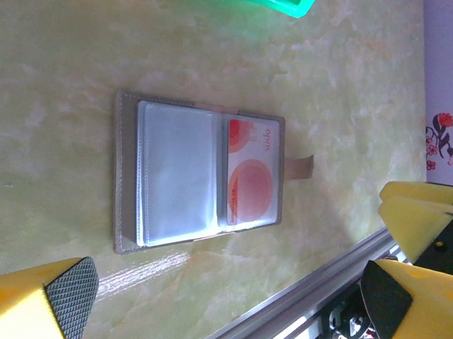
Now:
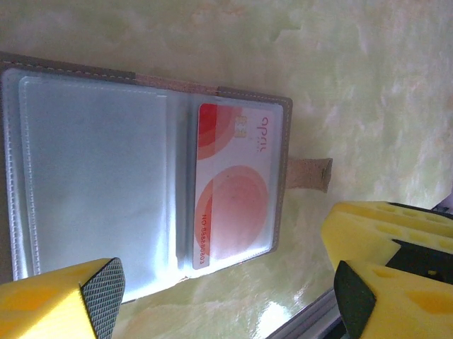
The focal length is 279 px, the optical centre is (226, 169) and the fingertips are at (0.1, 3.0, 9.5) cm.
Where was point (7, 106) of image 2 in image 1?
[139, 119]
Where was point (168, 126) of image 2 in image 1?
[212, 132]
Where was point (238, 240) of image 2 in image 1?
[254, 210]
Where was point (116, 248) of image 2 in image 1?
[185, 202]
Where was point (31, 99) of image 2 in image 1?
[150, 116]
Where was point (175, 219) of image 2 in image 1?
[216, 190]
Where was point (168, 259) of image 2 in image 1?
[212, 216]
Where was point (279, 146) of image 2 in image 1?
[278, 148]
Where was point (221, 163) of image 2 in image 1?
[242, 156]
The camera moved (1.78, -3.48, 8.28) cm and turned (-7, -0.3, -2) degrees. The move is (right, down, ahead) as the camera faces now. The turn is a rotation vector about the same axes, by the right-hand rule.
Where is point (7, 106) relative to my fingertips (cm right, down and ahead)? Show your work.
In image 1: (139, 119)
Lens distortion: small
Corrected for the turn = (139, 119) rotated by (7, 0.3, 2) degrees = (140, 80)
Shift in x = 140 - 7 = 133 px
Pixels from centre = 140 - 226 = -86 px
Depth = (focal length · move right - pixels from centre · move ahead) / shift = (279 · 1.78 - (-86) · 8.28) / 133 = (496.62 - (-712.08)) / 133 = 1208.7 / 133 = 9.1 cm
Right of the camera = (x - centre x) · depth / focal length = (7 - 226) · 9.1 / 279 = -7.1 cm
Down from the camera = (y - centre y) · depth / focal length = (106 - 169) · 9.1 / 279 = -2.1 cm
Offset = (right, down, depth) - fingertips = (-7.1, -2.1, 9.1) - (0.1, 3.0, 9.5) = (-7.2, -5.1, -0.4) cm
Would closing now pinch that exact spot? no
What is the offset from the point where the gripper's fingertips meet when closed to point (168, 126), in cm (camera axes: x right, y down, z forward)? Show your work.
In image 1: (212, 132)
Lens distortion: small
Corrected for the turn = (212, 132) rotated by (7, 0.3, 2) degrees = (215, 96)
Shift in x = 215 - 168 = 47 px
Pixels from centre = 215 - 226 = -11 px
Depth = (focal length · move right - pixels from centre · move ahead) / shift = (279 · 1.78 - (-11) · 8.28) / 47 = (496.62 - (-91.08)) / 47 = 587.7 / 47 = 12.5 cm
Right of the camera = (x - centre x) · depth / focal length = (168 - 226) · 12.5 / 279 = -2.6 cm
Down from the camera = (y - centre y) · depth / focal length = (126 - 169) · 12.5 / 279 = -1.9 cm
Offset = (right, down, depth) - fingertips = (-2.6, -1.9, 12.5) - (0.1, 3.0, 9.5) = (-2.7, -4.9, 3.0) cm
Would closing now pinch that exact spot? no
